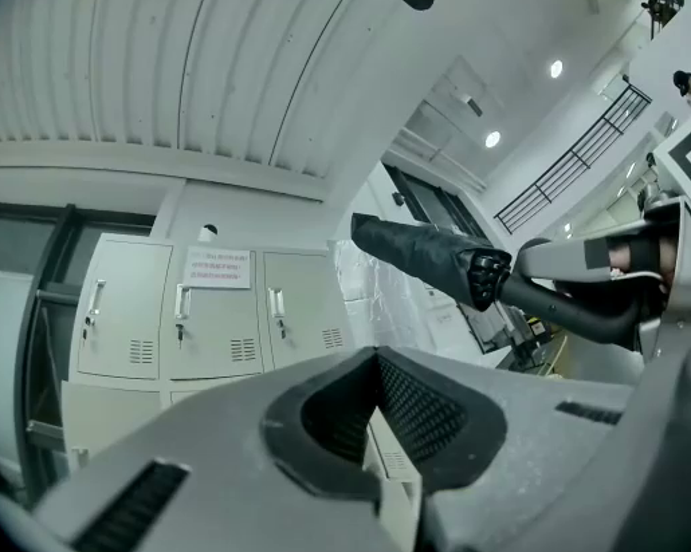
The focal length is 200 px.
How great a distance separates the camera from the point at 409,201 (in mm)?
3395

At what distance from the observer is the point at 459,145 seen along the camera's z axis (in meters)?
3.766

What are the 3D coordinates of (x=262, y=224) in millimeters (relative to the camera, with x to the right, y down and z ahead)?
(-580, -345, 1336)

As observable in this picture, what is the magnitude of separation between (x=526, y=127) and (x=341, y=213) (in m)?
5.871

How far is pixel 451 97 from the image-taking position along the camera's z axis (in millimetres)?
2781

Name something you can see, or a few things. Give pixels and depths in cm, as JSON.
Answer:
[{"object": "umbrella", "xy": [430, 260], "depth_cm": 19.4}]

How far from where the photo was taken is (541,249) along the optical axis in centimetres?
11.5

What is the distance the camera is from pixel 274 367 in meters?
0.575

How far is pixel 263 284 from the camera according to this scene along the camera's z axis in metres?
0.682

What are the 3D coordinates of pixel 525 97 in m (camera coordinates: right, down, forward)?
(4.067, -4.023, 2.470)

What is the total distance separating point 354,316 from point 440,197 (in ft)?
15.129

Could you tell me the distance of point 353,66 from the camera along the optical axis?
89.8cm

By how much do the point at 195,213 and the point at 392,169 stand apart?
12.243 feet

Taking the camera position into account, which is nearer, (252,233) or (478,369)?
(478,369)

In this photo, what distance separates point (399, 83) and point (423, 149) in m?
3.528

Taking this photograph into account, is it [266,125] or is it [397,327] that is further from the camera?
[266,125]

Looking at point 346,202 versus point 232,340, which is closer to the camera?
point 232,340

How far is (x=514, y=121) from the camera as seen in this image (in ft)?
10.083
